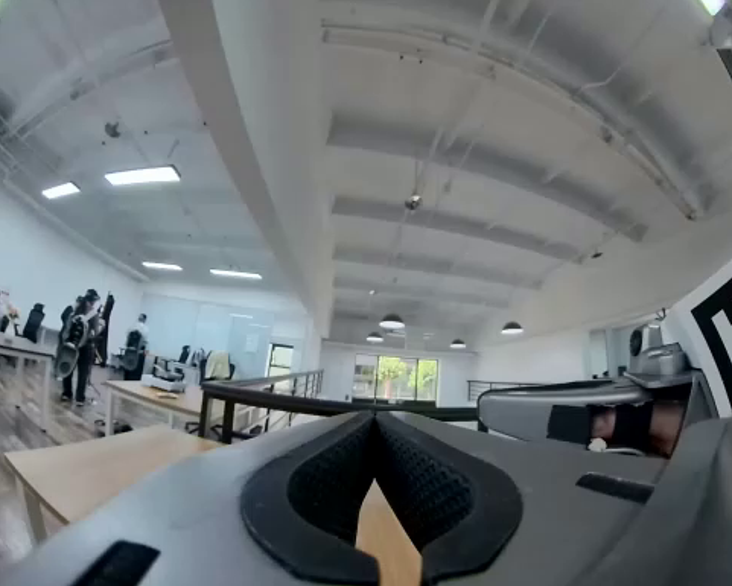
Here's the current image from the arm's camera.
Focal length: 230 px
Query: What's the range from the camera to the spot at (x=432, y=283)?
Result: 19.5 feet
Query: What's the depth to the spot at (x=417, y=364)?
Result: 20.4 feet
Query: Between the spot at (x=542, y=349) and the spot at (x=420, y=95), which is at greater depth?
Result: the spot at (x=542, y=349)
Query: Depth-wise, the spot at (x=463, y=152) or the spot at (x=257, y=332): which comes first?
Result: the spot at (x=463, y=152)
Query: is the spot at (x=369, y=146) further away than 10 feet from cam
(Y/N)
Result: N
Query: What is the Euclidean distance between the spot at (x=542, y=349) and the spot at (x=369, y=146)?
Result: 20.3 feet
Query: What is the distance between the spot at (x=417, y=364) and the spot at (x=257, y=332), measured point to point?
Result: 14.2 feet
